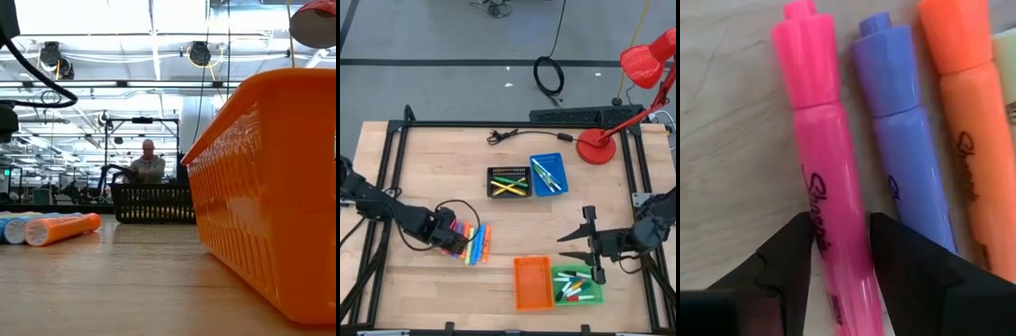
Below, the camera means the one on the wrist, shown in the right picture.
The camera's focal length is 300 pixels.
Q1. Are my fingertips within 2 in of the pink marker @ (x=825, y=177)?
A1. Yes.

